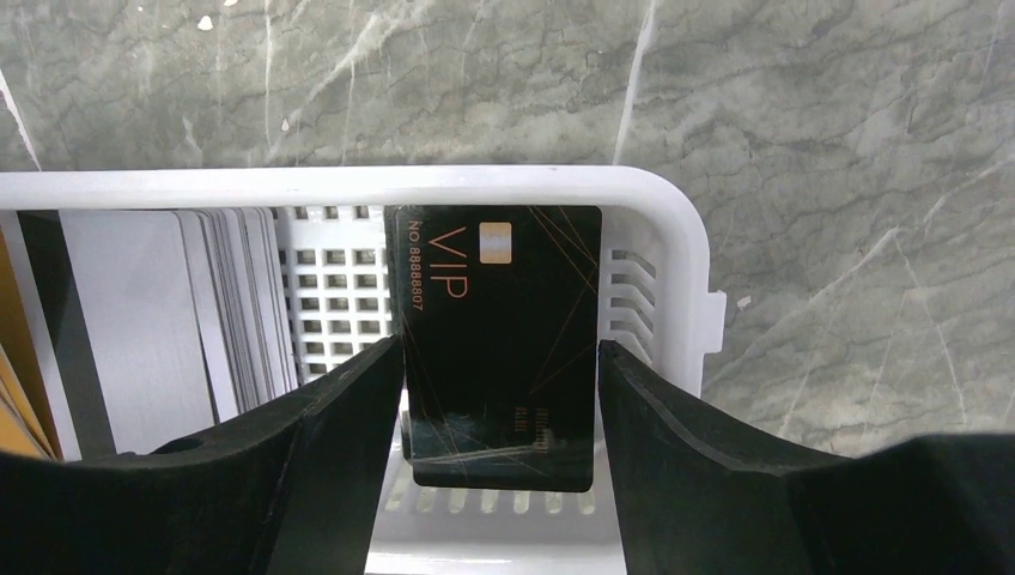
Q1. Please check if the black VIP card's width goes beyond 3.3 inches.
A: No
B: Yes
A1. A

Q2. How long is the black VIP card, as best you can tell?
A: 5.6 inches
B: 3.1 inches
A2. B

Q3. Camera distance of the black VIP card?
A: 5.2 inches
B: 9.2 inches
C: 3.0 inches
A3. A

